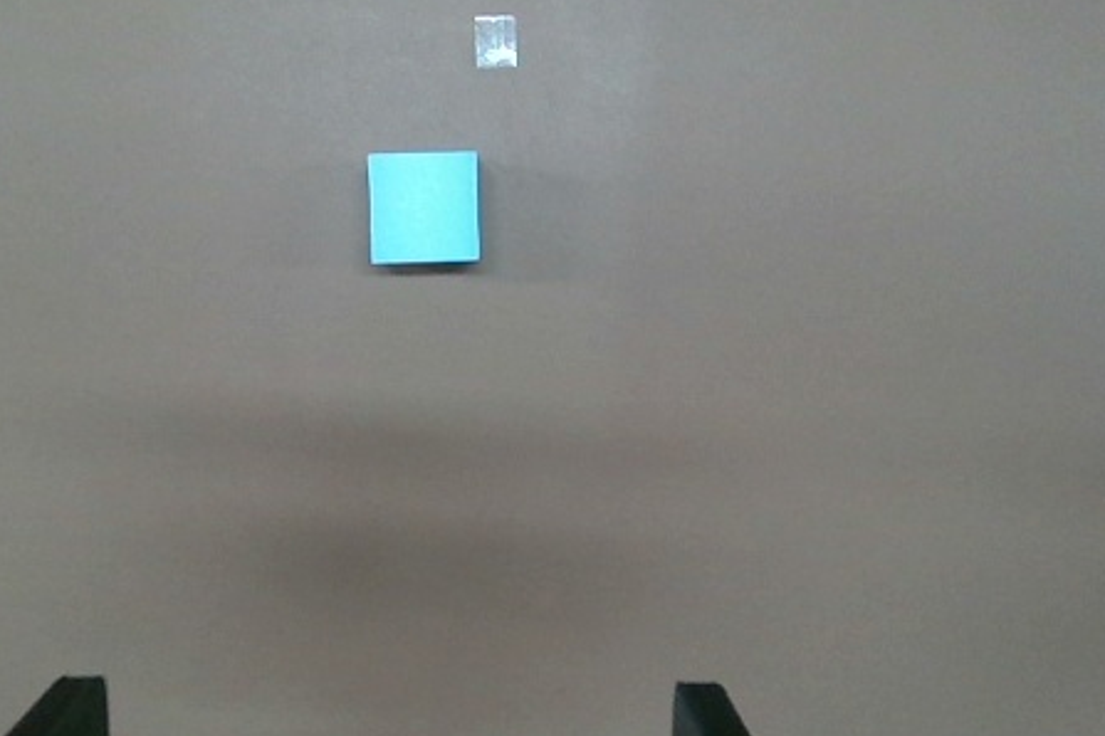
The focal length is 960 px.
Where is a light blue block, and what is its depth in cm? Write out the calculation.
Location: (423, 191)
Edges: (422, 151), (426, 263)
Size in the image = √((426 - 422)² + (263 - 151)²) = 112 px
Real size ≈ 6.5 cm
Depth = focal length × real size / size in the image = 960 × 6.5 / 112 = 55.7 cm
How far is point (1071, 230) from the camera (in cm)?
58.2
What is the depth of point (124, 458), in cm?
60.8
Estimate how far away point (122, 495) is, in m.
0.612
